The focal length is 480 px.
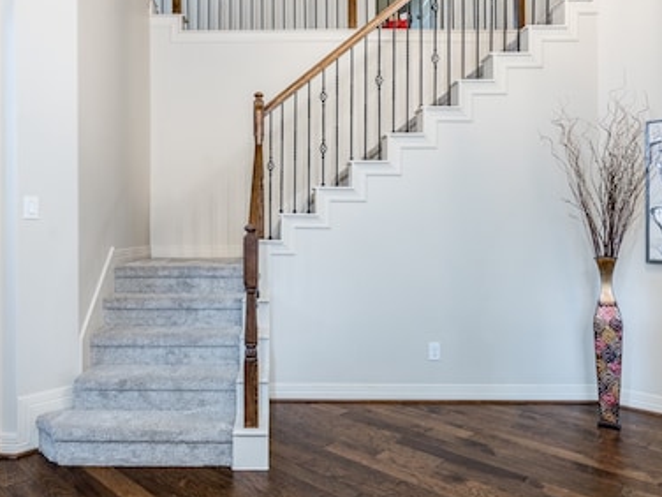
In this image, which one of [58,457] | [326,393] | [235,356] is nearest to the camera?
[58,457]

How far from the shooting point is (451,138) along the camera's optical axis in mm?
3669

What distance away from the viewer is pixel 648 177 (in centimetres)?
370

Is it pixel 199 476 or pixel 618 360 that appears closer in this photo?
pixel 199 476

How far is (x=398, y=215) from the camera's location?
3.62m

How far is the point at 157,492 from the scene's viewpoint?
2.18 m

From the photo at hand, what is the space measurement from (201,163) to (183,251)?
2.84 ft

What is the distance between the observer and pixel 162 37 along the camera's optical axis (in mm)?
4278

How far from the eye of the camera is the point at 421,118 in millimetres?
3725

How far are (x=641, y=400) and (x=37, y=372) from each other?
156 inches

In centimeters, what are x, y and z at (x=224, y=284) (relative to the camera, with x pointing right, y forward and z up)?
(-79, 341, -26)

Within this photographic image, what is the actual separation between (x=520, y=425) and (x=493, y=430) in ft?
0.73

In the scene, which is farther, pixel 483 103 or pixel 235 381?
pixel 483 103

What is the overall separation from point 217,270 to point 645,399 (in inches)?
122

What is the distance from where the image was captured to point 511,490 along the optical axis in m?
2.46

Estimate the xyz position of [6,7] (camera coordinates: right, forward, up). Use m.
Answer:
(-1.79, 2.37, 1.32)

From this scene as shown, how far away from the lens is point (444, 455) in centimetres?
279

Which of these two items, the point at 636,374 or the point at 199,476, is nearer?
the point at 199,476

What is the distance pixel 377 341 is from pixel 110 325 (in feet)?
6.24

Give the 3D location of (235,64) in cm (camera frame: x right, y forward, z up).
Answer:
(-93, 445, 175)

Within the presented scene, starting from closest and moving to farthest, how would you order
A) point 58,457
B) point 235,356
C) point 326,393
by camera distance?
point 58,457 < point 235,356 < point 326,393

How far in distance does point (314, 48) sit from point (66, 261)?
312 centimetres

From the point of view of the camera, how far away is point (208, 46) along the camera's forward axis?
14.4ft
